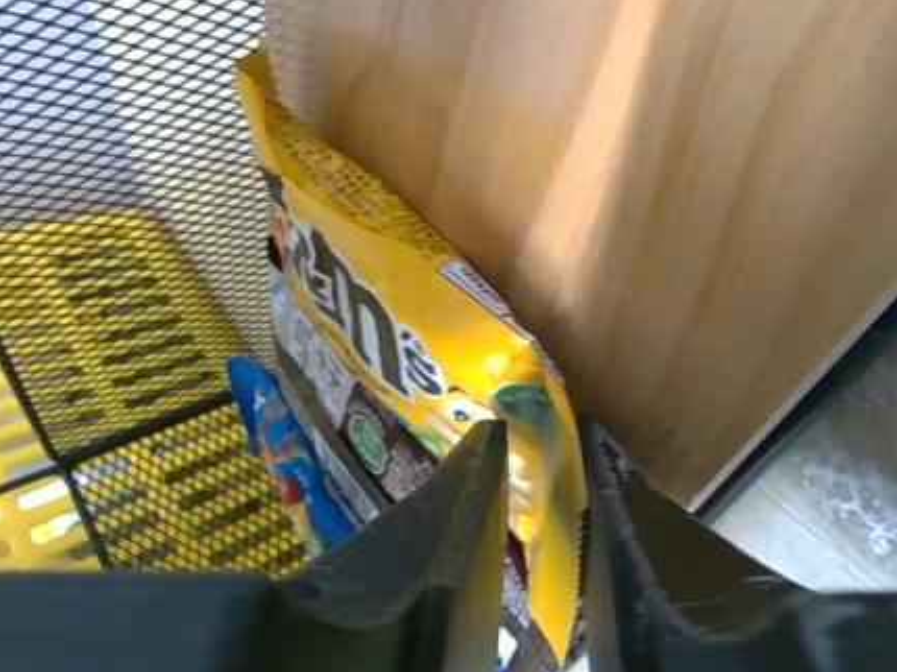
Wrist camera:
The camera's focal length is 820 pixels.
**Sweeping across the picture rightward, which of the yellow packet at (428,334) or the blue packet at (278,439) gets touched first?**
the blue packet

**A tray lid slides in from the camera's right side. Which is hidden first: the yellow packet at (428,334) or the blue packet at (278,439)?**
the yellow packet

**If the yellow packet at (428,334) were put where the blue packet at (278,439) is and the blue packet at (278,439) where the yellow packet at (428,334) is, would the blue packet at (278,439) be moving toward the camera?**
yes

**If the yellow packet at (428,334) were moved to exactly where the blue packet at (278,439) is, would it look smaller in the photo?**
yes

